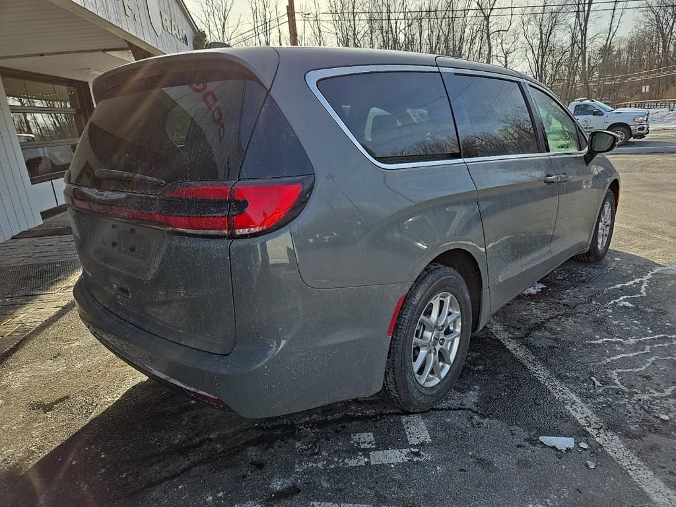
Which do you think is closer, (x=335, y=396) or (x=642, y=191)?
(x=335, y=396)

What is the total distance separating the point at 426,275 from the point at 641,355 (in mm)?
1862

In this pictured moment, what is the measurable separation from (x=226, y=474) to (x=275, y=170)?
150 centimetres

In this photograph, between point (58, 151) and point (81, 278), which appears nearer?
point (81, 278)

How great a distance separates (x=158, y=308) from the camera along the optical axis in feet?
6.38

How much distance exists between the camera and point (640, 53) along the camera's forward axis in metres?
47.2

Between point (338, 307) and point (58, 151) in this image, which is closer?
point (338, 307)

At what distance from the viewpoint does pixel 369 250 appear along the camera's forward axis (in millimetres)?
1899

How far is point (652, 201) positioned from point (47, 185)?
38.2ft

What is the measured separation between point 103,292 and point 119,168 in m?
0.71

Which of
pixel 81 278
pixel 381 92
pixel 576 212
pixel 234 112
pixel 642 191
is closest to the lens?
pixel 234 112

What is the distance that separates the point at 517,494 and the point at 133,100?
2582mm

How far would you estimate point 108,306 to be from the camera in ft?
7.50

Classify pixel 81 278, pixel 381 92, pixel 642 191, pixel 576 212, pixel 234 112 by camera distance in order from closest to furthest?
1. pixel 234 112
2. pixel 381 92
3. pixel 81 278
4. pixel 576 212
5. pixel 642 191

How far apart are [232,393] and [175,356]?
12.6 inches

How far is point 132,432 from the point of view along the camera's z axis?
2.45m

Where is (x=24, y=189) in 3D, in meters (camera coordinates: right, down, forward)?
(-5.71, -1.16, 7.89)

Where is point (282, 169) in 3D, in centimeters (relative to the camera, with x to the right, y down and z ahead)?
(-21, -32, 168)

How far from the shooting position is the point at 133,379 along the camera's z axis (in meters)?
3.00

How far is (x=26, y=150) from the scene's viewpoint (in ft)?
28.2

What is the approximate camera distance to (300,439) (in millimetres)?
2332

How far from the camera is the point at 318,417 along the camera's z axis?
8.24 ft

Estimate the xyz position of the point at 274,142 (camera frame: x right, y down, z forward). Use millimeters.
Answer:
(-246, -432, 1694)
